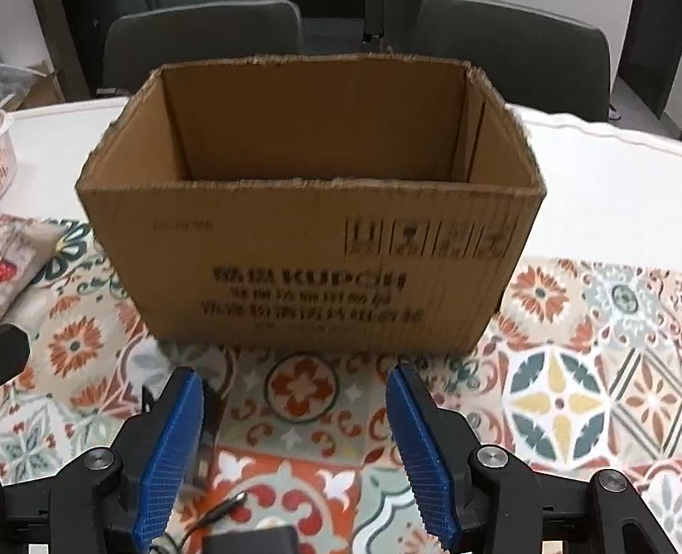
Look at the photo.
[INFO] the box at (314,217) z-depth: 191mm
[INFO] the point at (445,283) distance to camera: 225mm
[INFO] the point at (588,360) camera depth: 289mm
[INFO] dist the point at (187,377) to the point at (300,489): 162mm
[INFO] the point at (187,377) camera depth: 108mm
